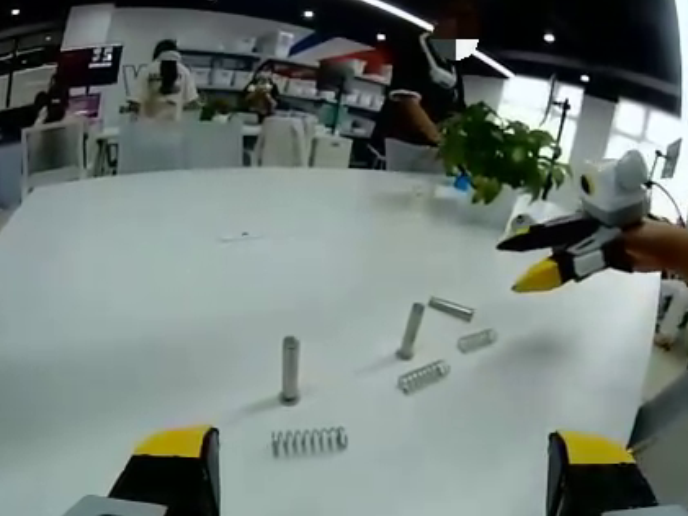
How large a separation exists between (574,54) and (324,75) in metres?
3.44

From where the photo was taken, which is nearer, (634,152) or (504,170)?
(634,152)

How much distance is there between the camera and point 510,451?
0.22 metres

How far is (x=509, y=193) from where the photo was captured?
843 millimetres

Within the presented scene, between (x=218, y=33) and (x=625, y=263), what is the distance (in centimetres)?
539.3

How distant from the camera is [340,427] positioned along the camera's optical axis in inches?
8.86

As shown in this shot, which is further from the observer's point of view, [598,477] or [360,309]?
[360,309]

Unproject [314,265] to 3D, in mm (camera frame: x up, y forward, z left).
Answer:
(-10, 491, 42)

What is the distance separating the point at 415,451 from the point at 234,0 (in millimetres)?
5562

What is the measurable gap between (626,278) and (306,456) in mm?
924

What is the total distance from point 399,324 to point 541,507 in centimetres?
24.7

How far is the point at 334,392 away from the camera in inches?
10.63

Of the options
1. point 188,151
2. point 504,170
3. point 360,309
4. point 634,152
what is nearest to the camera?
point 634,152

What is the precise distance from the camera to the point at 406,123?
1.45 metres

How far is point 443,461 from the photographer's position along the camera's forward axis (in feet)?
0.69

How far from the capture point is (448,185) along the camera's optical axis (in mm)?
1443

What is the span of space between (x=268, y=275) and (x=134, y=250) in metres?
0.22

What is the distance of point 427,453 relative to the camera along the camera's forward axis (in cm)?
21.8

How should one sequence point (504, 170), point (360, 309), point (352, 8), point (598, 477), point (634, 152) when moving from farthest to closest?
point (352, 8) > point (504, 170) > point (360, 309) > point (634, 152) > point (598, 477)

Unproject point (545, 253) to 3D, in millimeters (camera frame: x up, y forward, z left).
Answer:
(15, 738, -485)

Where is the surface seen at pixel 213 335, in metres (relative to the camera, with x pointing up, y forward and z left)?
(-0.073, 0.314, 0.129)

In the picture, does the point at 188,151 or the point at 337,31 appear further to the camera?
the point at 337,31

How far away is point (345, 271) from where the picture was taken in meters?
0.49
